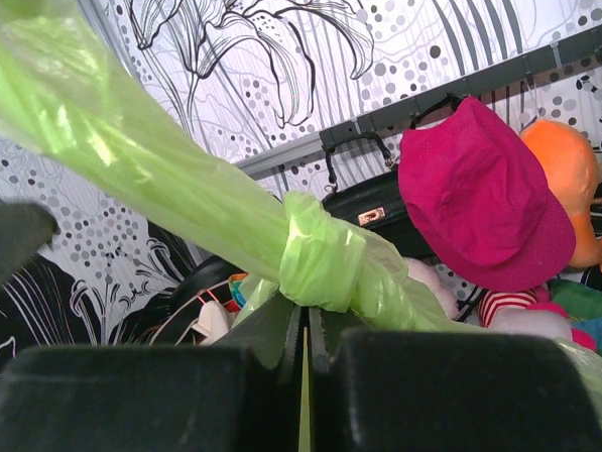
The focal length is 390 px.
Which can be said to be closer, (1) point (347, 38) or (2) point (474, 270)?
(2) point (474, 270)

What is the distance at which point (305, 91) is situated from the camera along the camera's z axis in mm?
645

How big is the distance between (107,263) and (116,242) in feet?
0.144

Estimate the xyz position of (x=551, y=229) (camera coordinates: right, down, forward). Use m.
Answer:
(0.300, 0.004, 0.463)

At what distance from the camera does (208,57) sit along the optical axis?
69.4 centimetres

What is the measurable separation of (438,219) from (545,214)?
12.7 cm

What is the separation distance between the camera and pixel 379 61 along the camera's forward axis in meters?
0.577

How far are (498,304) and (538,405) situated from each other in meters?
0.598

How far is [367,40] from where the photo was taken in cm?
57.2

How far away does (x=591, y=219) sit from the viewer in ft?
1.725

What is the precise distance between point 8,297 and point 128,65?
1.568 feet

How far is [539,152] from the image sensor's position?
0.454 meters

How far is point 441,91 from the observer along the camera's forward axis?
51.2 cm

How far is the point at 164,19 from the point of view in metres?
0.699

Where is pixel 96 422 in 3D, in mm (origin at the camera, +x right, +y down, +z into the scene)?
(-16, 15, 30)

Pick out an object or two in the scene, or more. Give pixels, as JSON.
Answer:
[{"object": "knot", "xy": [328, 260]}]

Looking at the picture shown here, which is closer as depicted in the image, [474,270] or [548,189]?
[548,189]
